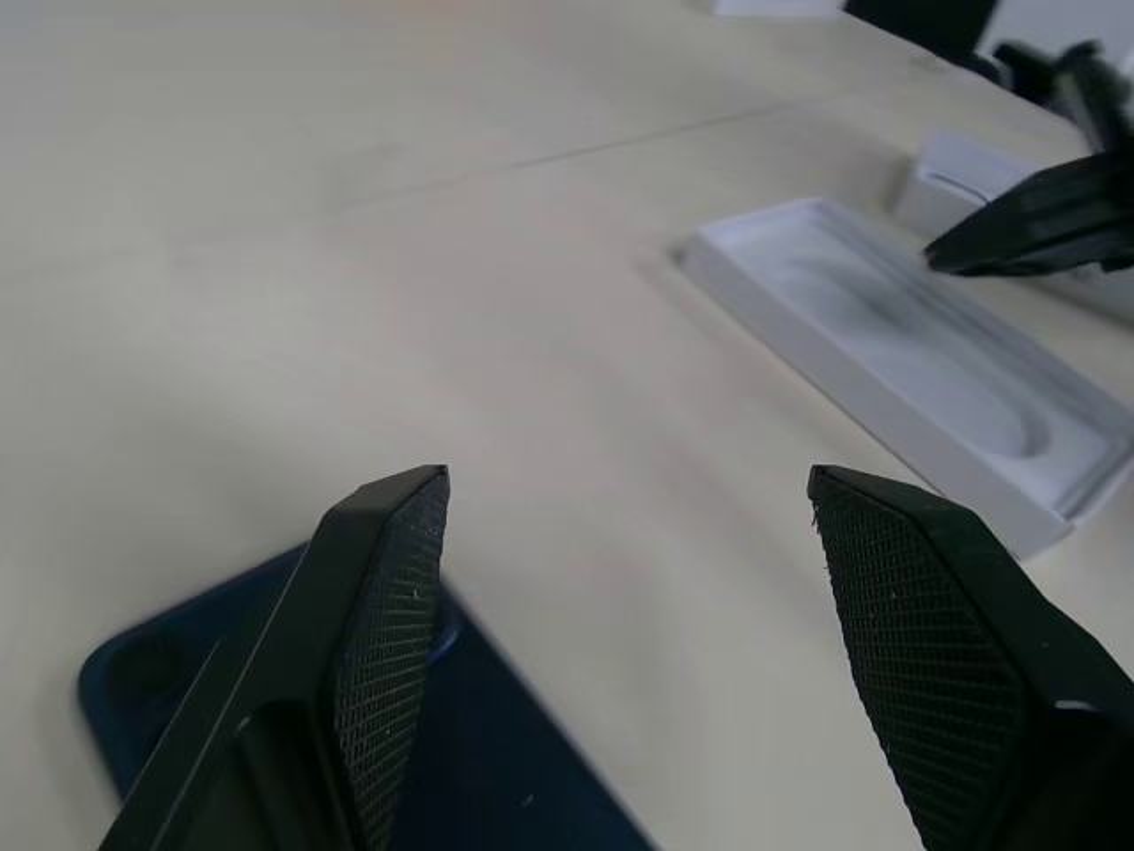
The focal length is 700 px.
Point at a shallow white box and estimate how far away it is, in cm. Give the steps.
Location: (998, 424)
Endpoints: (746, 214), (1099, 505)
Span in the image = √((1099 - 746)² + (505 - 214)²) = 457 px
Physical span ≈ 16.9 cm
Distance from the camera = focal length · physical span / span in the image = 700 · 16.9 / 457 = 25.9 cm
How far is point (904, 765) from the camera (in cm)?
7.4
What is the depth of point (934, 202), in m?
0.34
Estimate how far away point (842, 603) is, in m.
0.09
